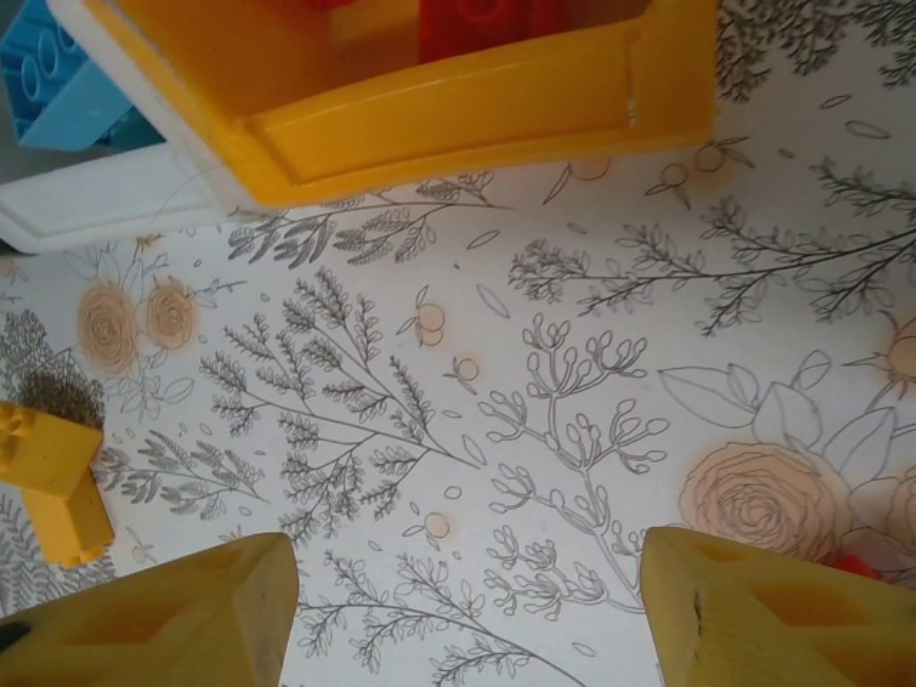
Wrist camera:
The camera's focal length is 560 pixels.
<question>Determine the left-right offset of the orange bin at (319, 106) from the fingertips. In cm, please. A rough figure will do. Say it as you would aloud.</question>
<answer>Three centimetres left</answer>
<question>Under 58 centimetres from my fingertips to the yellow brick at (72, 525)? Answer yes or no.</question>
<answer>Yes</answer>
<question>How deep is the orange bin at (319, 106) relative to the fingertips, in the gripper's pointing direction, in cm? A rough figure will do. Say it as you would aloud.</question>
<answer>Seven centimetres</answer>
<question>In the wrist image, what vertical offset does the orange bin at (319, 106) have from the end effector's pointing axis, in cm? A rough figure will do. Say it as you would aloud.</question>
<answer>Seven centimetres up</answer>
